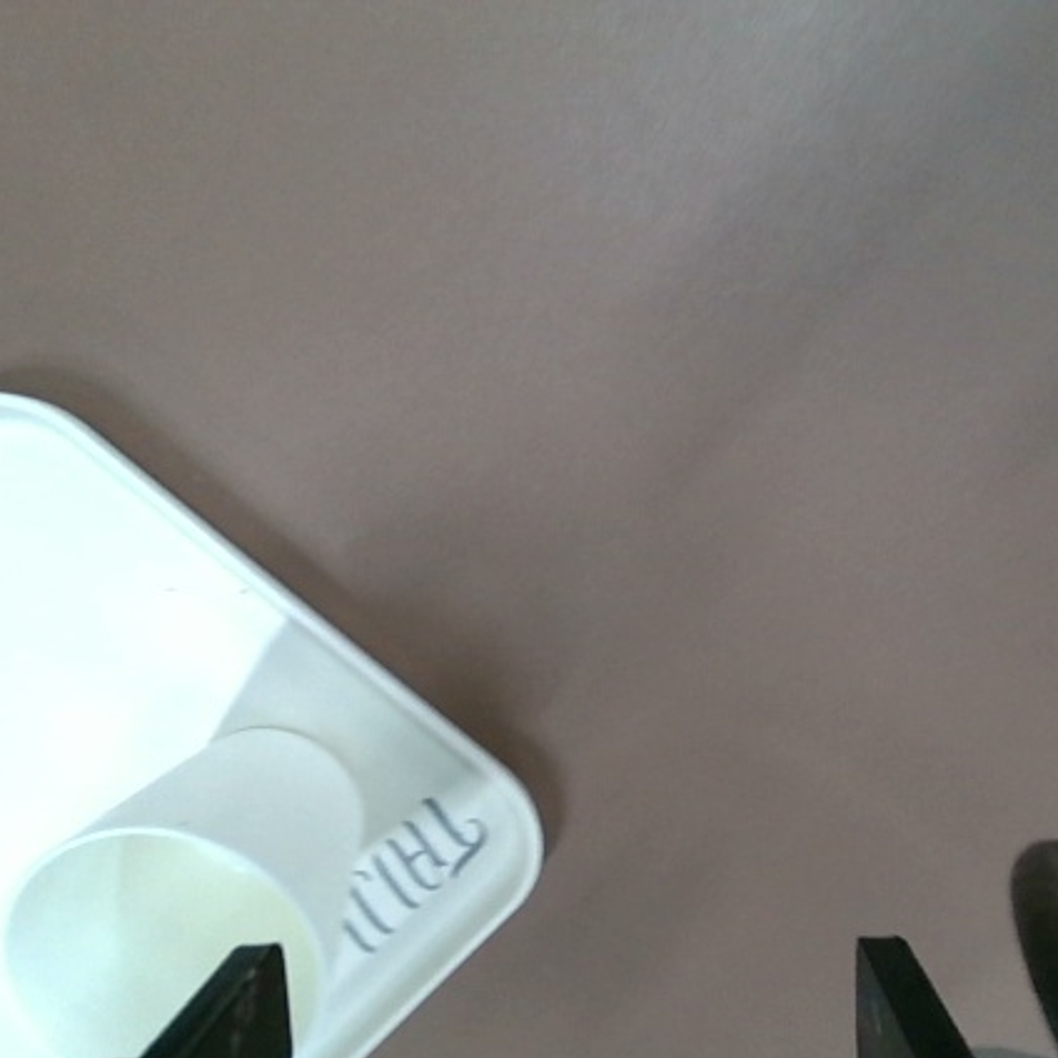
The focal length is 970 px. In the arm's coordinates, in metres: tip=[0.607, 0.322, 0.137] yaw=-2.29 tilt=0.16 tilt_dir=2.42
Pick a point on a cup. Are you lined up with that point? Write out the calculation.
Cup: pixel (233, 849)
Where the gripper would land: (594, 675)
Gap right in the picture ≈ -0.079 m
Gap up in the picture ≈ -0.011 m
Picture right, in the arm's axes = (cos(yaw), sin(yaw)) = (cos(-2.29), sin(-2.29)) = (-0.659, -0.752)
Picture up, in the arm's axes = (-sin(yaw), cos(yaw)) = (0.752, -0.659)
Move = gap right × picture right + gap up × picture up = -0.079 × (-0.659, -0.752) + (-0.011) × (0.752, -0.659) = (0.044, 0.067) m
Target = tip + move = (0.607, 0.322) + (0.044, 0.067) = (0.651, 0.389) m
Distance to move = √(0.044² + 0.067²) = 0.080 m
Lined up (within 0.02 m)? 0.080 ≥ 0.02, so no
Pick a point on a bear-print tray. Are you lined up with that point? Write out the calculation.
Bear-print tray: pixel (48, 635)
Where the gripper would land: (594, 675)
Gap right in the picture ≈ -0.163 m
Gap up in the picture ≈ 0.016 m
Picture right, in the arm's axes = (cos(yaw), sin(yaw)) = (cos(-2.29), sin(-2.29)) = (-0.659, -0.752)
Picture up, in the arm's axes = (-sin(yaw), cos(yaw)) = (0.752, -0.659)
Move = gap right × picture right + gap up × picture up = -0.163 × (-0.659, -0.752) + 0.016 × (0.752, -0.659) = (0.119, 0.112) m
Target = tip + move = (0.607, 0.322) + (0.119, 0.112) = (0.726, 0.434) m
Distance to move = √(0.119² + 0.112²) = 0.163 m
Lined up (within 0.02 m)? 0.163 ≥ 0.02, so no
